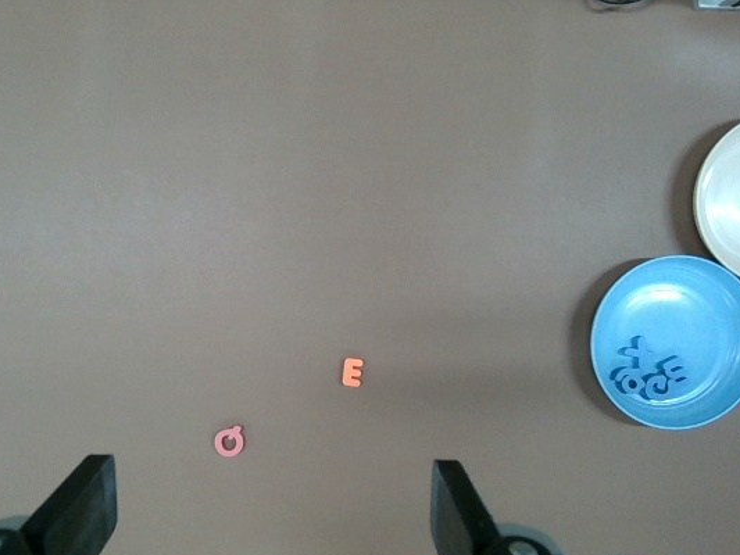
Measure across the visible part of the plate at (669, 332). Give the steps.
Actual size ≈ 19.5 cm
Opposite edges: (669, 257), (669, 428)
Size in pixels = 428 - 257 = 171 px
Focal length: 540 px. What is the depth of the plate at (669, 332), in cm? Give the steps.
Depth = focal length · actual size / size in pixels = 540 · 19.5 / 171 = 61.6 cm
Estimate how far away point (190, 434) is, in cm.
62.5
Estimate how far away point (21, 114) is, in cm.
61.2
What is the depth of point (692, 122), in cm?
62.4
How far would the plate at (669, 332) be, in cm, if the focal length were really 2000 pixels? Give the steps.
Depth = focal length · actual size / size in pixels = 2000 · 19.5 / 171 = 228.1 cm
